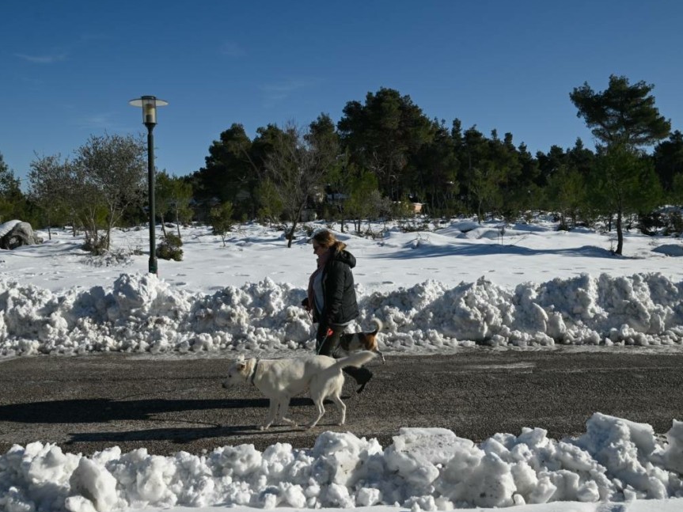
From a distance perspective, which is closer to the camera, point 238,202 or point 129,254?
point 129,254

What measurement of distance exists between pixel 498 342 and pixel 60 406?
6.08 metres

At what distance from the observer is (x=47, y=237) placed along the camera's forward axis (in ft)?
99.1

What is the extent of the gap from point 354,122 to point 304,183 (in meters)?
17.5

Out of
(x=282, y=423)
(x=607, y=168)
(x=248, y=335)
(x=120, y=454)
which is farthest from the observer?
(x=607, y=168)

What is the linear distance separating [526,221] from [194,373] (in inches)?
1368

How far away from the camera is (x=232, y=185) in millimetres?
42991

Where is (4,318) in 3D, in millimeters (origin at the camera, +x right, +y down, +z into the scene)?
(-5511, 1022, 9144)

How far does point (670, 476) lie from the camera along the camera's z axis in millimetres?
3903

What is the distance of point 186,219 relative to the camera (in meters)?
36.9

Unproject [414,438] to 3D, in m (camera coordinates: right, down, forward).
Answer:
(0.57, 1.43, 4.37)

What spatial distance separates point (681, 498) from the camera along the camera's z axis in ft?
12.1

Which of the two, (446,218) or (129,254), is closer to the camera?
(129,254)

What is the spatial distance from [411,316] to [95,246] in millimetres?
14489

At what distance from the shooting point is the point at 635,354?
7.87m

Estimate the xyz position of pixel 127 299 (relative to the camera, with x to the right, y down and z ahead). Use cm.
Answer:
(-364, 74, 950)

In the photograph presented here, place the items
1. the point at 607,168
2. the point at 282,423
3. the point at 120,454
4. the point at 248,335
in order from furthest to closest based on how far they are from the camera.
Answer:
the point at 607,168 → the point at 248,335 → the point at 282,423 → the point at 120,454

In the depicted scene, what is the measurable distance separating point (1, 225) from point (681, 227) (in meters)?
34.6

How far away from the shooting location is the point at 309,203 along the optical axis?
4013 centimetres

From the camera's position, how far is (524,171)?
53.8 metres

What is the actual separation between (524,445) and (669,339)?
5832mm

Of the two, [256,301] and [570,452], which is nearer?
[570,452]

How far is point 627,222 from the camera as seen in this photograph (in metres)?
33.6
